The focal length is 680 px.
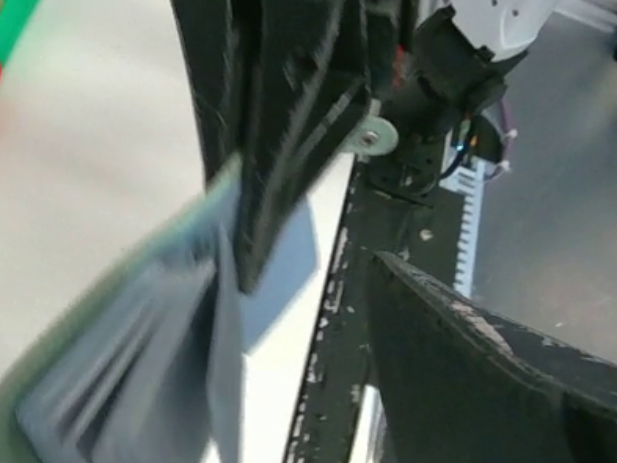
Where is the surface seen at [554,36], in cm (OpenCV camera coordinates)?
(28.6, -23.3, 85.8)

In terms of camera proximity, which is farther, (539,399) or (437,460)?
(437,460)

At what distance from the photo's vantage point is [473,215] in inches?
27.43

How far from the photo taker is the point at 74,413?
0.176m

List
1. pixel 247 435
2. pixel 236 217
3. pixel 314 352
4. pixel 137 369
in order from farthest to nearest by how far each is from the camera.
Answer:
pixel 314 352
pixel 247 435
pixel 236 217
pixel 137 369

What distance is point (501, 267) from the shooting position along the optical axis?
2.233 ft

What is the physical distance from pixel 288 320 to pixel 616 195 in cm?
40.1

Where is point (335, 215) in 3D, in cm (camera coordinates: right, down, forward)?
(2.1, -1.5, 64.1)

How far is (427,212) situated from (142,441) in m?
0.516

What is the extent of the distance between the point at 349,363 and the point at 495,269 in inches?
7.20

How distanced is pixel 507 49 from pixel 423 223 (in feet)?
0.575

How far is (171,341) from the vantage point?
188 millimetres

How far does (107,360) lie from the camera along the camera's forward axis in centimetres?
17.5

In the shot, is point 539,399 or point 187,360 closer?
point 539,399

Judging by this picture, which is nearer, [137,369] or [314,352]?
[137,369]

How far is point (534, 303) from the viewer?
0.675 m

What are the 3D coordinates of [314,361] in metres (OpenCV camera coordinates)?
(0.002, 0.106, 0.573)

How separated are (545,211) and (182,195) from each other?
0.369m

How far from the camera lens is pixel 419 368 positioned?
0.121 metres

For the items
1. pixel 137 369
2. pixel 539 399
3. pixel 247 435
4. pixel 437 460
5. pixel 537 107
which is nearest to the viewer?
pixel 539 399

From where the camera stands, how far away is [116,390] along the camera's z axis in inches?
7.26

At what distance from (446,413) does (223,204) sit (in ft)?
0.347

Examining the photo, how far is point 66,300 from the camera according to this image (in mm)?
515
